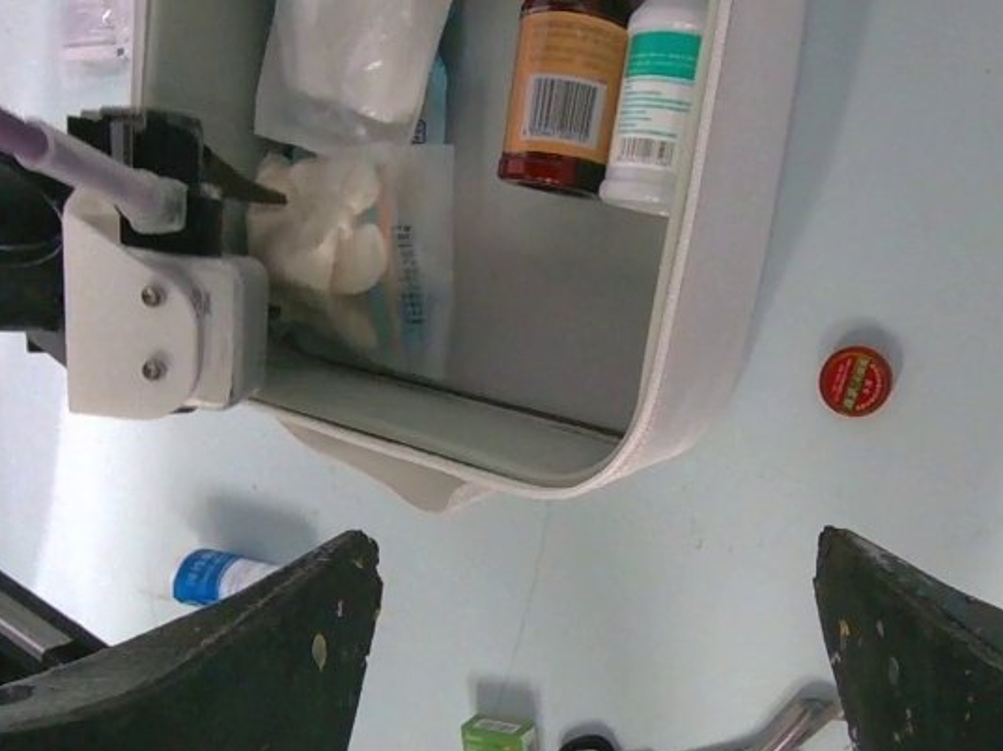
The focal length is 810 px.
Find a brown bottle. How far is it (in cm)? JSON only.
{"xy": [572, 45], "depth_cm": 28.0}
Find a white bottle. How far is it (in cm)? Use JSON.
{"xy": [634, 157], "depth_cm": 27.3}
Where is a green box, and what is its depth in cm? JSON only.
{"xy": [501, 742], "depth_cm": 37.7}
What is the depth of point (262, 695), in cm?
9.8
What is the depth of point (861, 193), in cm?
29.0
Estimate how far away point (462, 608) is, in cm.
39.7
